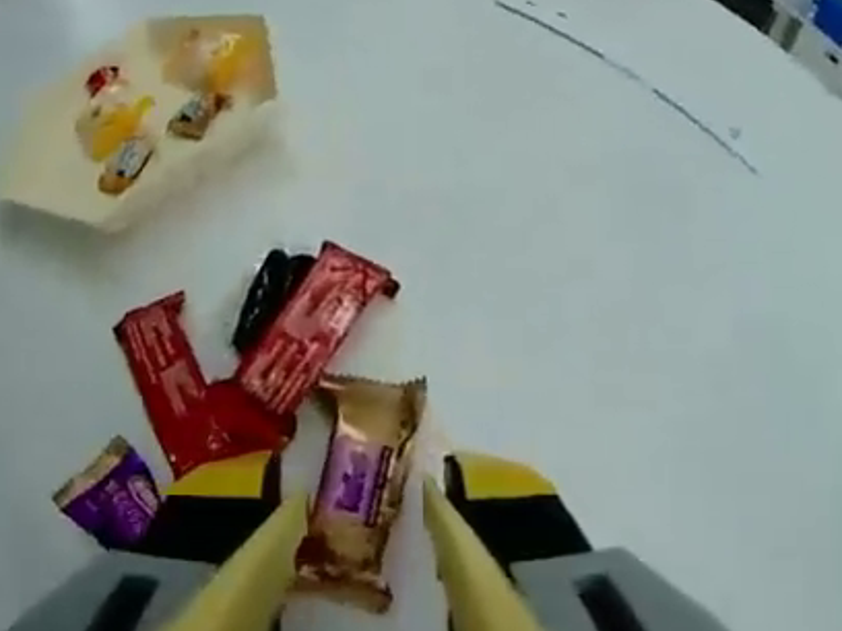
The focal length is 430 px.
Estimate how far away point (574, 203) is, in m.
0.215
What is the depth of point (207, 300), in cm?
18.5
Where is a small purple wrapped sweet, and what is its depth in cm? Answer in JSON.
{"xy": [110, 491], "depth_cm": 12.6}
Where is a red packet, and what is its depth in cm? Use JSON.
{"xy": [172, 378], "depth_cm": 15.0}
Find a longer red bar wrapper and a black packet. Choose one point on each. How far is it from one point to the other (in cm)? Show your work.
Longer red bar wrapper: pixel (316, 322), depth ≈ 16.2 cm
Black packet: pixel (263, 295), depth ≈ 17.4 cm
Difference across the image ≈ 2.5 cm
Depth difference = 17.4 - 16.2 = 1.2 cm
Total distance = sqrt(difference across the image^2 + depth difference^2) = sqrt(2.5^2 + 1.2^2) = 2.8 cm
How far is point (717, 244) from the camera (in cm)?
20.0
